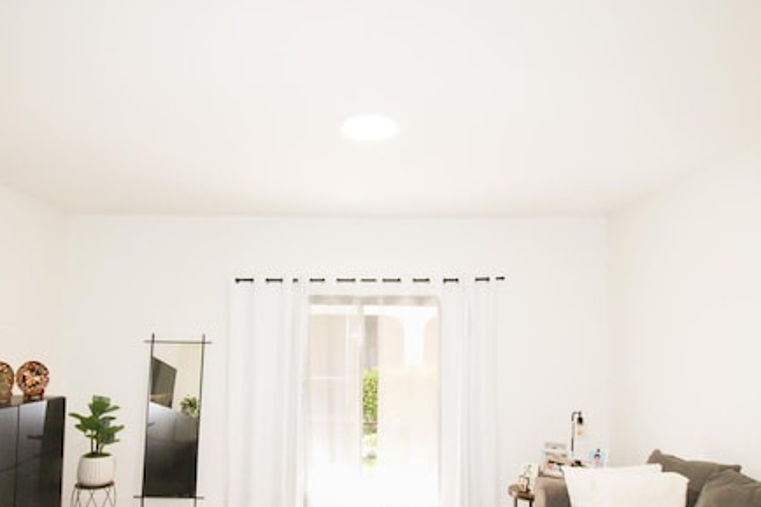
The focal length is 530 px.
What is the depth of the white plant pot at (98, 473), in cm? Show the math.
Endpoints: (77, 470), (115, 470)
True size ≈ 30.1 cm
Apparent size = 115 - 77 = 38 px
Depth = focal length · true size / apparent size = 530 · 30.1 / 38 = 419.8 cm
